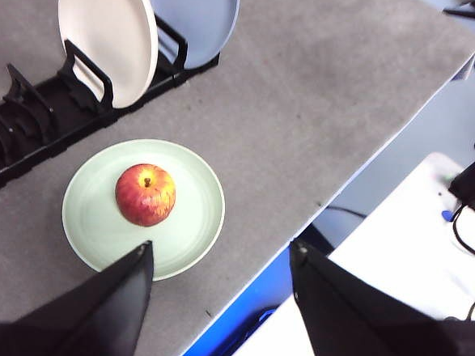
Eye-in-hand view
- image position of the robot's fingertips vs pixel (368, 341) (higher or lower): higher
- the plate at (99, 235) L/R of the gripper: left
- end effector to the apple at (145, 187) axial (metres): 0.287
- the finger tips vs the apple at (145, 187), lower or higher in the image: lower
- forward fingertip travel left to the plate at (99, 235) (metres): 0.289
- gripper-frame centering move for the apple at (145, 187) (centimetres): 9.1 to the left / 9.1 down
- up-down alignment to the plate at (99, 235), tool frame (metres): 0.157 down
